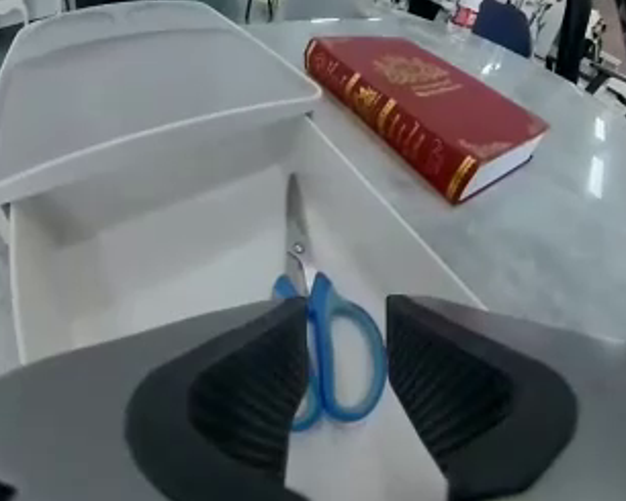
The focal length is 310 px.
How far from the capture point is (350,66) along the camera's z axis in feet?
0.950

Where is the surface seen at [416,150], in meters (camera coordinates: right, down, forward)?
(0.092, -0.086, 0.254)

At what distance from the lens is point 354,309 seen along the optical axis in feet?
0.578

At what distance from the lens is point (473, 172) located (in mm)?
218

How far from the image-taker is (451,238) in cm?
23.2

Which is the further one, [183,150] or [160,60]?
[160,60]

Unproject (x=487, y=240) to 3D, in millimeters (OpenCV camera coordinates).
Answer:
(143, -2, 235)

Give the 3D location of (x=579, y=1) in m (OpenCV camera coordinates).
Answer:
(0.985, -0.834, 0.619)

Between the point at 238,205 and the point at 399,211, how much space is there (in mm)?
125

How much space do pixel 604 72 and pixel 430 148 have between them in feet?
5.485

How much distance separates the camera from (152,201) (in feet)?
0.594

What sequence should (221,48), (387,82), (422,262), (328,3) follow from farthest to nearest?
(328,3)
(387,82)
(221,48)
(422,262)

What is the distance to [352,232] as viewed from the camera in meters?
0.187

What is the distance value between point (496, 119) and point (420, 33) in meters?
0.512

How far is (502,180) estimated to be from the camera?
28.2 centimetres

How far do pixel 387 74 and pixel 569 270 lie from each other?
27.1 cm

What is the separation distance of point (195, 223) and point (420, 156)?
0.629ft

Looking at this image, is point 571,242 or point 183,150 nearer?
point 183,150

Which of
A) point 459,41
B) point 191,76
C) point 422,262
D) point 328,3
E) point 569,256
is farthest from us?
point 328,3

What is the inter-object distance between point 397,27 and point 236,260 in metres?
0.710

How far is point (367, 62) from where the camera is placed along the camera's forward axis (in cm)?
30.5

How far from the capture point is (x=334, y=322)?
0.572 ft
